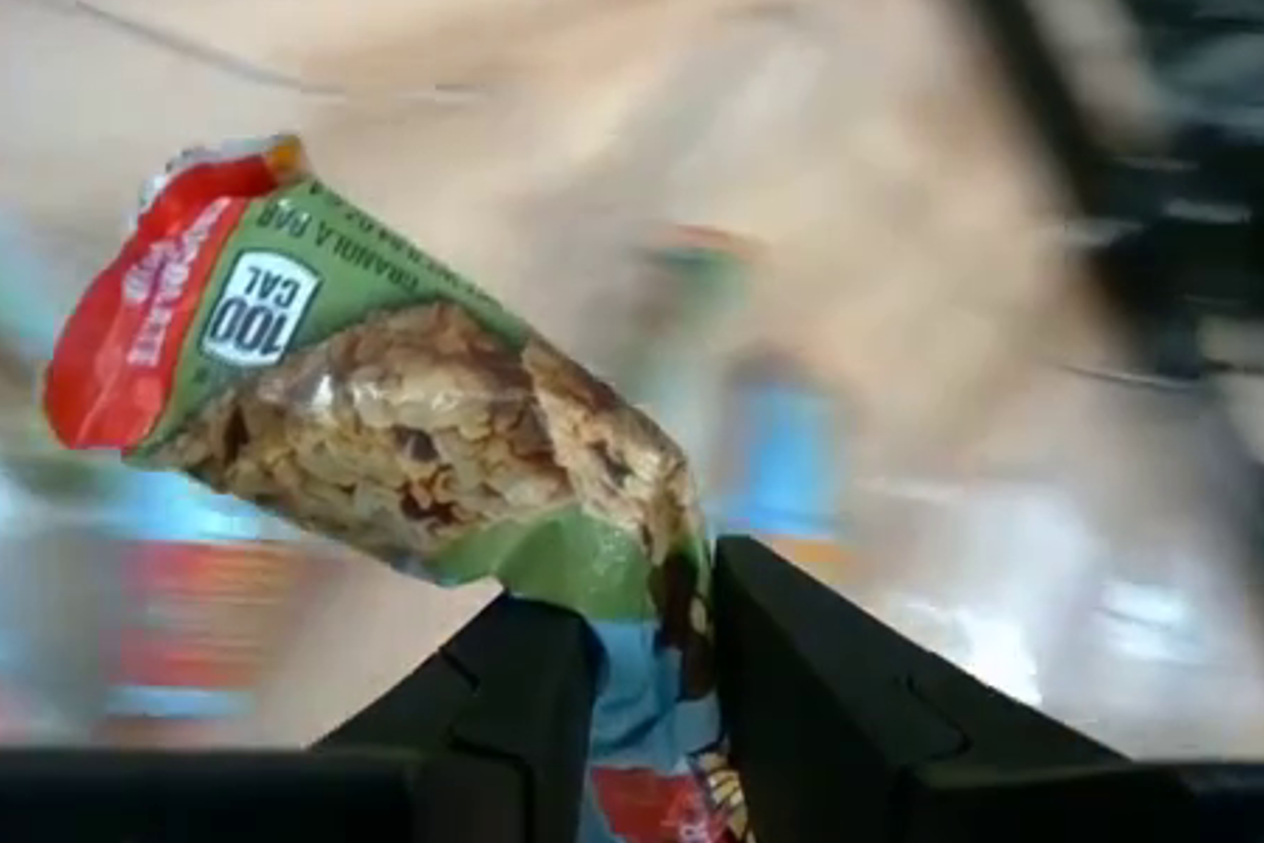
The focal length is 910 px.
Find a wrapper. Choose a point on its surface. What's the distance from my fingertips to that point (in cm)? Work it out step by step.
Where the fingertips would meet: at (662, 583), depth: about 11.0 cm
Wrapper: at (285, 361), depth: about 8.9 cm
Forward = object depth - fingertip depth = 8.9 - 11.0 = -2.1 cm
Right of the fingertips: about -3.9 cm
Down from the fingertips: about -2.5 cm
Total distance = sqrt(forward^2 + right^2 + down^2) = sqrt((-2.1)^2 + (-3.9)^2 + (-2.5)^2) = 5.1 cm
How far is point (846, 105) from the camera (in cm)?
45.0
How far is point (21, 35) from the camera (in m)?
0.24
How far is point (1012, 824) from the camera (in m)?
0.05
